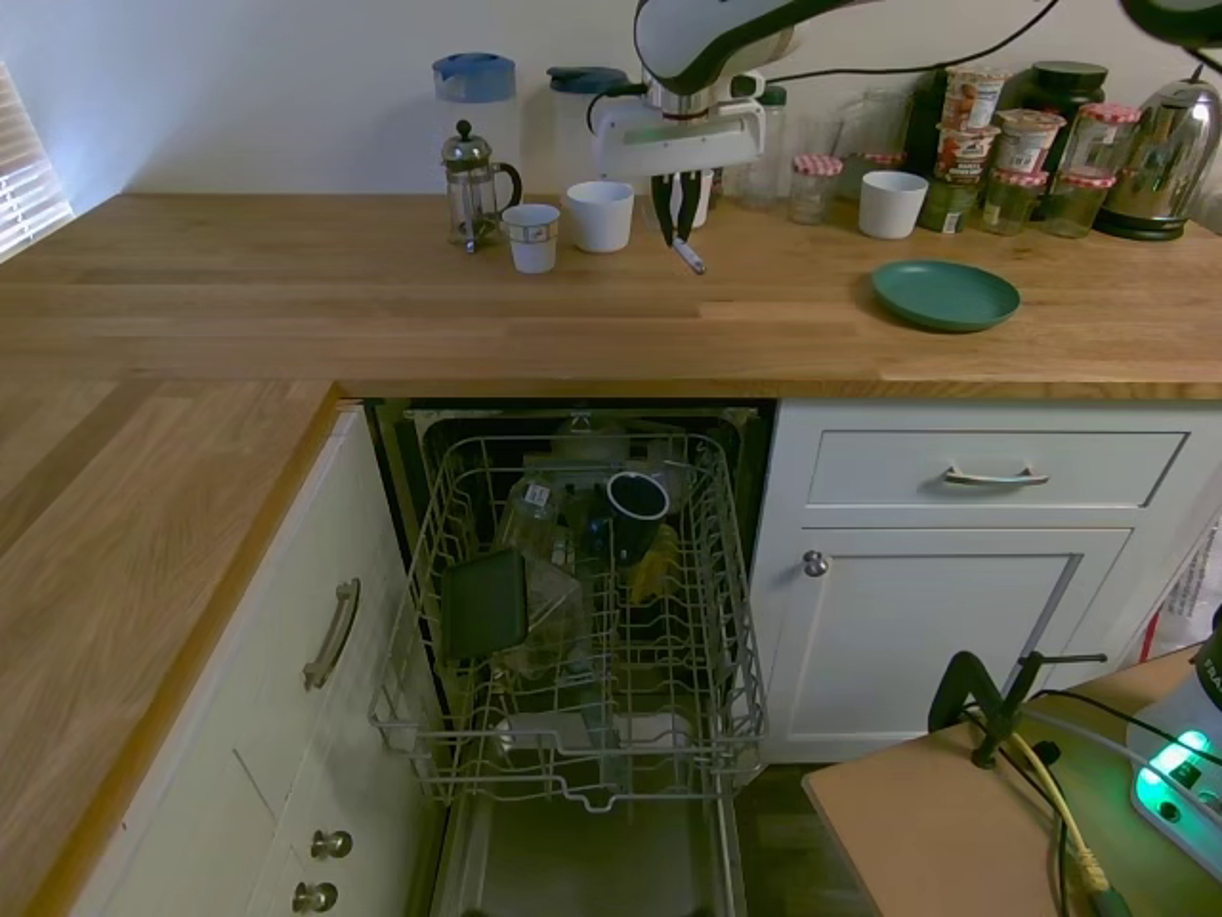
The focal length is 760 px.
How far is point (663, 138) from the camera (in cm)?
83.2
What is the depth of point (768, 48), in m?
0.681
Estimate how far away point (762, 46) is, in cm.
67.2
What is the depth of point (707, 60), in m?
0.631
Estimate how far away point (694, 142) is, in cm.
84.1
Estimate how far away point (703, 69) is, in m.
0.639
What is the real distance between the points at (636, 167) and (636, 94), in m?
0.074
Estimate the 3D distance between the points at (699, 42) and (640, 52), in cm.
6.3
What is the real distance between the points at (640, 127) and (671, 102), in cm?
4.5
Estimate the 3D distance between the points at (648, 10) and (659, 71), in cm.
4.7
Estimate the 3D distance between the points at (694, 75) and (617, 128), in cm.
17.8
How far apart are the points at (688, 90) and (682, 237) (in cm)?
27.0
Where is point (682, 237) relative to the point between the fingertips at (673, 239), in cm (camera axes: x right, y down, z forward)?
1.1, 0.1, -1.2
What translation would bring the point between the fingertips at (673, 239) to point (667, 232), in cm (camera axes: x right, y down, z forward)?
-0.9, -0.3, -2.3
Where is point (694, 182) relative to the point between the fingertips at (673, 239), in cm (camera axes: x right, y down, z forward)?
2.0, -5.0, -5.9
